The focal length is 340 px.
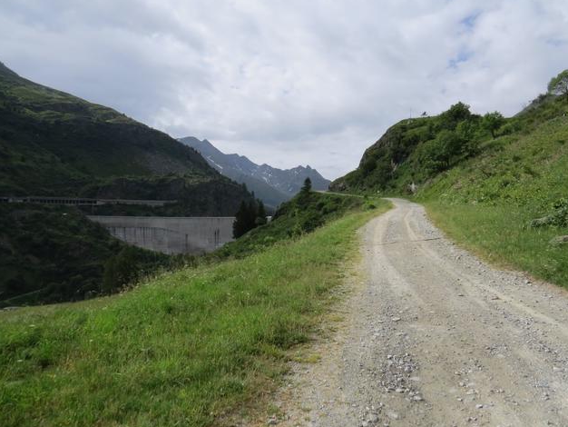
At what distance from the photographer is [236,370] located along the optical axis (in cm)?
509

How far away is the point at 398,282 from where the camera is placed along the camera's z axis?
10.2 metres

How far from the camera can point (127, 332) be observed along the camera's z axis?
6.53m

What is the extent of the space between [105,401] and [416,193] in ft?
185

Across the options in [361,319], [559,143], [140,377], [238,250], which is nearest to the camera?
[140,377]

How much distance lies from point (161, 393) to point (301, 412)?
1.81m

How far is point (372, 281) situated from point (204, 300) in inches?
199

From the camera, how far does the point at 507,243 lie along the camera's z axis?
1253 cm

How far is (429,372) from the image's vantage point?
5023 millimetres

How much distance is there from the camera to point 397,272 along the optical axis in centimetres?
1142

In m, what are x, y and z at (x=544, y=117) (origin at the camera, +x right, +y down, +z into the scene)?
(38.70, -14.18, 50.47)

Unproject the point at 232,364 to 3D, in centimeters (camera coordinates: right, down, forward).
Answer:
(-77, 227, 515)

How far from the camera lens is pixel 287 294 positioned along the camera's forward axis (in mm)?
8629

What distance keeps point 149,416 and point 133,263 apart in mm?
70736

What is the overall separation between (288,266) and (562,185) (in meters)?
16.4

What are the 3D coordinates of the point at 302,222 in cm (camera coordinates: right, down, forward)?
(291, 137, 5342)

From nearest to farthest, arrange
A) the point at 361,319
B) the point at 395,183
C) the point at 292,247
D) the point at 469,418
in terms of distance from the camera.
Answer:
the point at 469,418 → the point at 361,319 → the point at 292,247 → the point at 395,183

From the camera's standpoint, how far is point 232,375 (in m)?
4.88

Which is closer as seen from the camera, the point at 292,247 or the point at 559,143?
the point at 292,247

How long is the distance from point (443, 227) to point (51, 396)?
20.1 m

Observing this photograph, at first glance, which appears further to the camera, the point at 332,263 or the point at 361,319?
the point at 332,263

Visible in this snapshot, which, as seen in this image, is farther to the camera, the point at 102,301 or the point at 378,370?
the point at 102,301

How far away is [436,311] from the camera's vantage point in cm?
762
